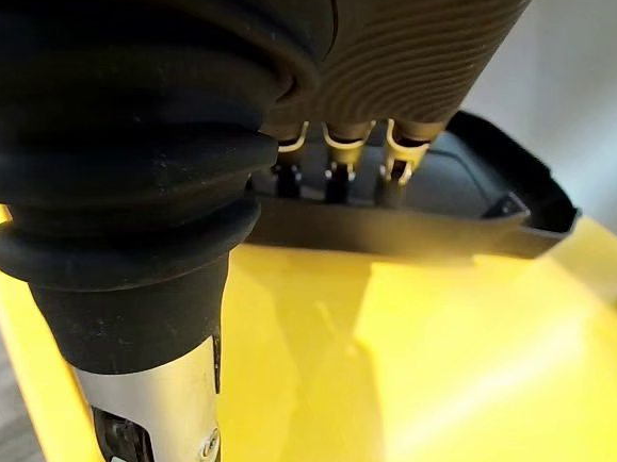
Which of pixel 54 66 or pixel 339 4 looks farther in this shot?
pixel 339 4

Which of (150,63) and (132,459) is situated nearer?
(150,63)

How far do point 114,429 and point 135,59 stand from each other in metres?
0.073

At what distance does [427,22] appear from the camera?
0.058 metres

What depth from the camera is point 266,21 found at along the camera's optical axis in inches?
1.93

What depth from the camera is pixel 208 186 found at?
0.057 meters

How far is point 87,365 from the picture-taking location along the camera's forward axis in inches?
2.44

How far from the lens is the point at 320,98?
0.287 ft

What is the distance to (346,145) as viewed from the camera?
0.135 meters

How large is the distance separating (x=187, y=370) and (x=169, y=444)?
0.066 ft

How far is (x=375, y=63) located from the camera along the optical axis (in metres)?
0.072

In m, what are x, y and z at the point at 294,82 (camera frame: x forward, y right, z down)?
(0.069, -0.003, -0.031)

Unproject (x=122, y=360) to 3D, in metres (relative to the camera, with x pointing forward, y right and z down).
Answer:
(0.062, -0.037, 0.026)

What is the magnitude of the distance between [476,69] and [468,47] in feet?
0.041

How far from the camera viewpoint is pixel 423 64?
6.9cm

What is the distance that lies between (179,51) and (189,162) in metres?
0.016

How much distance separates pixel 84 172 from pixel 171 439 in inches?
2.43

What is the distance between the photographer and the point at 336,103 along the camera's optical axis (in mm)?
88

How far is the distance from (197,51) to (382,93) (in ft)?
0.163

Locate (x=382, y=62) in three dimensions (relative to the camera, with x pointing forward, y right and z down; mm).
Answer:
(71, 16, -36)
